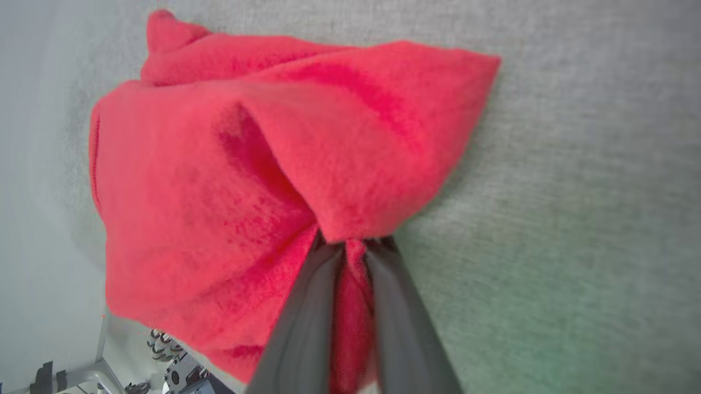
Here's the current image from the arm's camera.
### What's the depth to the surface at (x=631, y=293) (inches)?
3.0 inches

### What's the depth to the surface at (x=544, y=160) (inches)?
3.5 inches

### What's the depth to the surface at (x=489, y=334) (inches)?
3.7 inches

